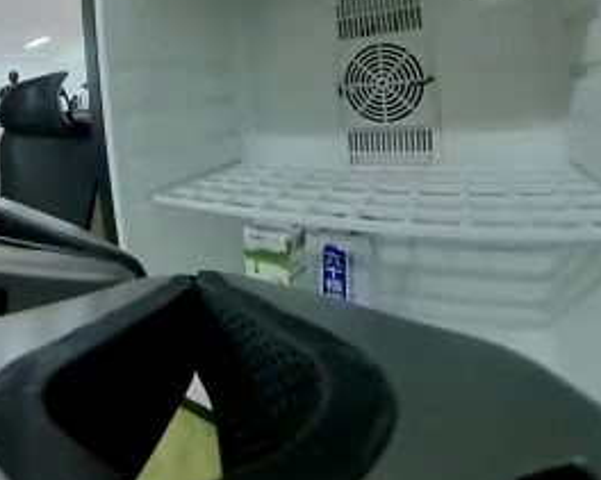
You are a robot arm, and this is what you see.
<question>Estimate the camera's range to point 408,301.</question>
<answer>The depth is 16.3 inches.</answer>
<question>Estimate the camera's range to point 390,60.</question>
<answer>The depth is 12.7 inches.</answer>
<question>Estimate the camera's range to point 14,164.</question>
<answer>The depth is 32.4 inches.</answer>
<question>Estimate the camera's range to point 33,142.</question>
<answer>The depth is 30.2 inches.</answer>
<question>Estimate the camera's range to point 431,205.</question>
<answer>The depth is 9.7 inches.</answer>
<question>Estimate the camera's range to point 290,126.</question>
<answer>The depth is 15.7 inches.</answer>
